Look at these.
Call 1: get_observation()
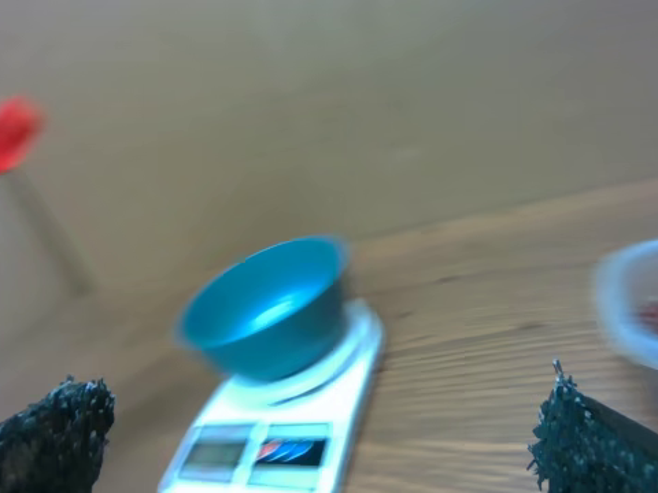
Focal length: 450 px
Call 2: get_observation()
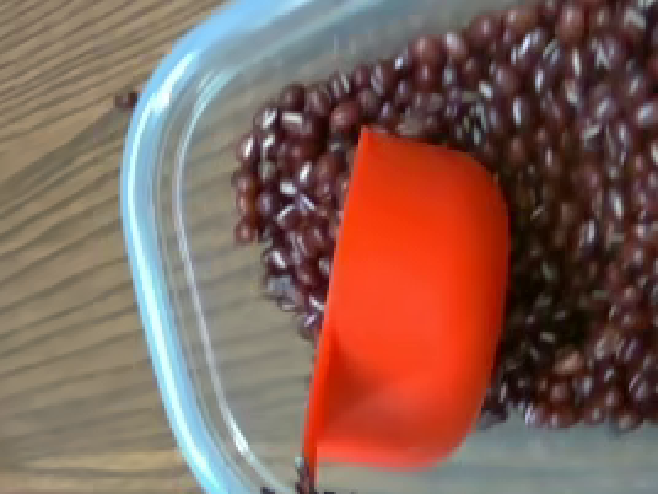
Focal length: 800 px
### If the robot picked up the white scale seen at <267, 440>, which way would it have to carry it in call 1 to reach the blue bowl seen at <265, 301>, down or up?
up

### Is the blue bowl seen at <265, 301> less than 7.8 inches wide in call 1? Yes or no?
yes

